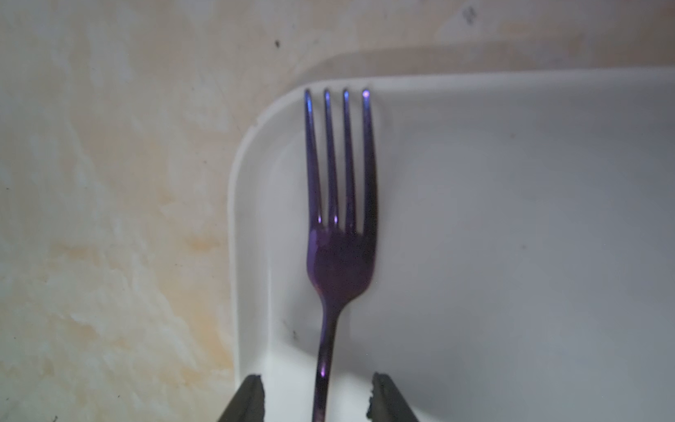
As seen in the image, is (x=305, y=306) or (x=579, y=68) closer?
(x=579, y=68)

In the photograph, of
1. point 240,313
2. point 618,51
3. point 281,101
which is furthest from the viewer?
point 240,313

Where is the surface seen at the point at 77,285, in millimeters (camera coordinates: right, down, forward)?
(-149, 39, 148)

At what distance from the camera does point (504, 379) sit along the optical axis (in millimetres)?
82

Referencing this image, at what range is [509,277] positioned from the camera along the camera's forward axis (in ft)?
0.252

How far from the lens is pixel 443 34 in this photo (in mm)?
71

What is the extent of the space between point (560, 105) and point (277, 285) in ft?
0.310

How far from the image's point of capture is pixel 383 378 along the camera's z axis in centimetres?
8.8

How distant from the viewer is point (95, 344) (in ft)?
0.510

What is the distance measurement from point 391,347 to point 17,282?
24.4 centimetres

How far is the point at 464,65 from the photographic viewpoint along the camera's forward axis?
0.071 m

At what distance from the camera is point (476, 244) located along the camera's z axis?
0.077 metres

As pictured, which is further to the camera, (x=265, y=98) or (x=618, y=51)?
(x=265, y=98)

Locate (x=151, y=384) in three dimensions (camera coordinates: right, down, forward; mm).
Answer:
(-103, 89, 145)

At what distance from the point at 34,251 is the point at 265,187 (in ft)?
0.560

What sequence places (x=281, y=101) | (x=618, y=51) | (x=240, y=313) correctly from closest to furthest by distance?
(x=618, y=51) < (x=281, y=101) < (x=240, y=313)

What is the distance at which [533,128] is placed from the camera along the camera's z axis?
6.9 cm

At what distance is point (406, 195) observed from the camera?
0.262ft

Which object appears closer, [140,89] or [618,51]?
[618,51]

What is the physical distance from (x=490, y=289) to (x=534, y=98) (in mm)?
47

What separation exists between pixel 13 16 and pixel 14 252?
12.9cm

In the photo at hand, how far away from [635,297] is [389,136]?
7.0cm

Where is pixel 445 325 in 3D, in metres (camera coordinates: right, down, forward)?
(0.032, 0.032, 0.084)
